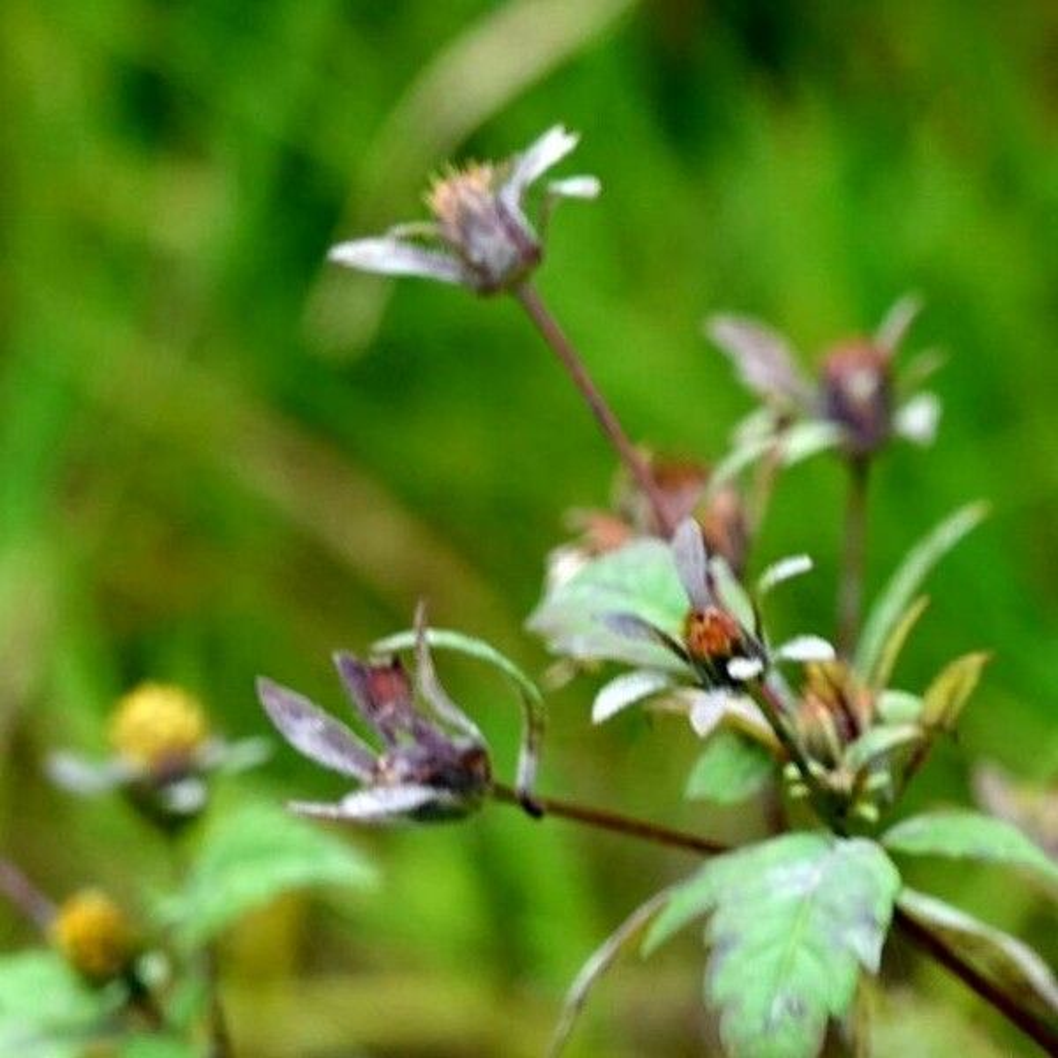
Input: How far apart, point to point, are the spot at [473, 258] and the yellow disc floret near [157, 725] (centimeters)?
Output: It comes to 6.0 centimeters.
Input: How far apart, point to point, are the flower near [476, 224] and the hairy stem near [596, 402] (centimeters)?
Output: It comes to 1.8 centimeters.
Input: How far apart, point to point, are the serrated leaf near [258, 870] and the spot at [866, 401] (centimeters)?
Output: It comes to 6.9 centimeters.
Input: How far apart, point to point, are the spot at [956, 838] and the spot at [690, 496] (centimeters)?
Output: It comes to 4.9 centimeters.
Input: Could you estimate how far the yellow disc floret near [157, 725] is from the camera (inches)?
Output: 12.4 inches, roughly.
